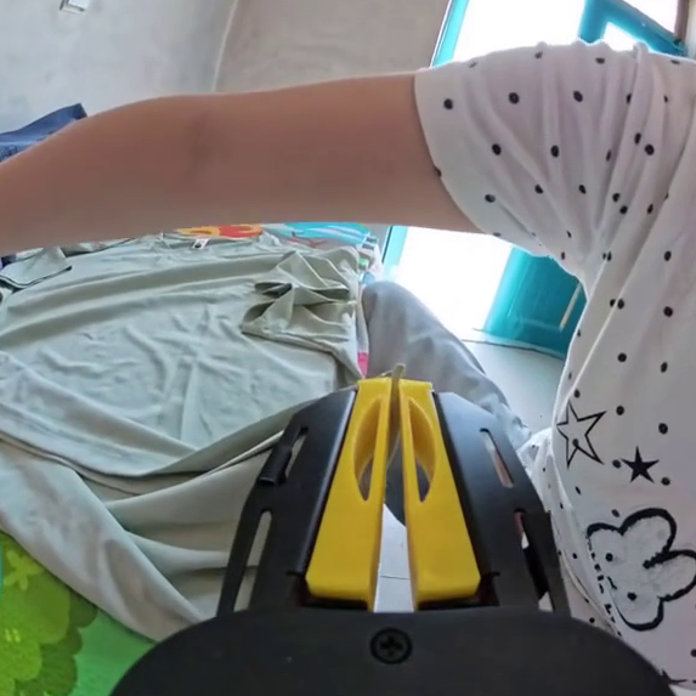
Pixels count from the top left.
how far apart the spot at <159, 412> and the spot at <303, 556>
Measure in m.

Looks like 0.319 m.

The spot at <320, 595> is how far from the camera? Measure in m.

I'd estimate 0.058 m.

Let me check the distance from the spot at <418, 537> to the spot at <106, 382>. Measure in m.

About 0.409 m.

